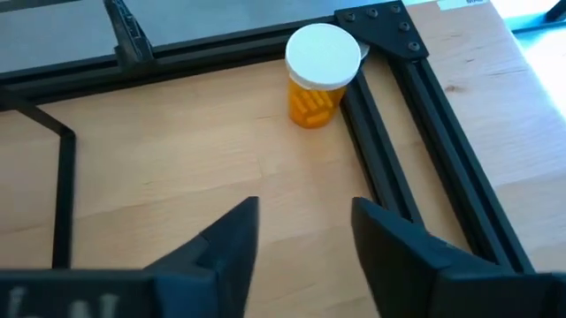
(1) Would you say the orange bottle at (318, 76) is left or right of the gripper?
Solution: right
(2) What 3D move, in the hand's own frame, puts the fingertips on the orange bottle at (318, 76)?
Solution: 11 millimetres to the right, 42 millimetres up and 75 millimetres forward
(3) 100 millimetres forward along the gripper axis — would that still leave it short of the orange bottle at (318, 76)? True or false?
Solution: false
